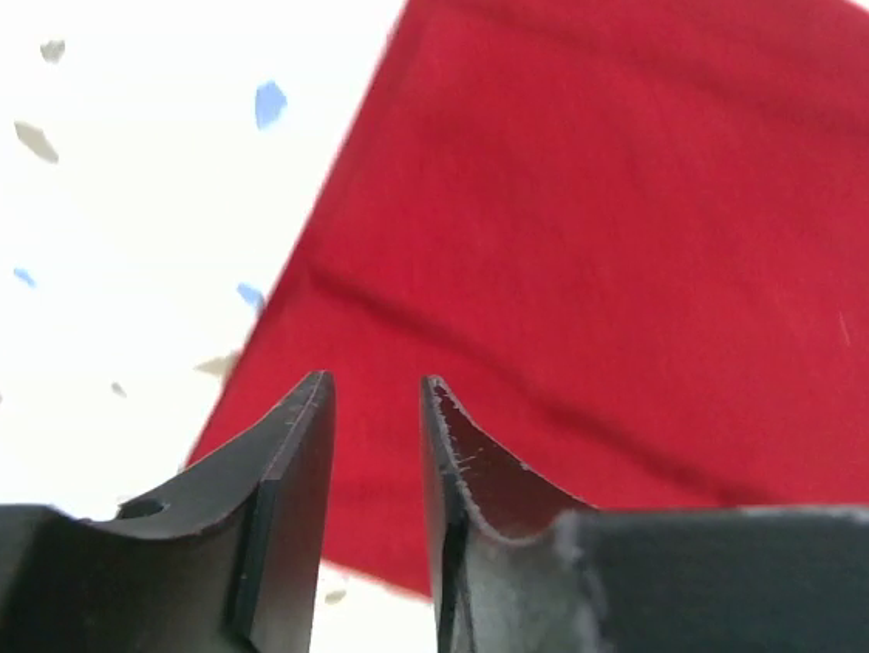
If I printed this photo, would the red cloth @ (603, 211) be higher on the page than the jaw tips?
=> Yes.
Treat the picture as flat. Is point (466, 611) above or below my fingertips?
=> Below.
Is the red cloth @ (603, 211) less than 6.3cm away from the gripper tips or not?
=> No.
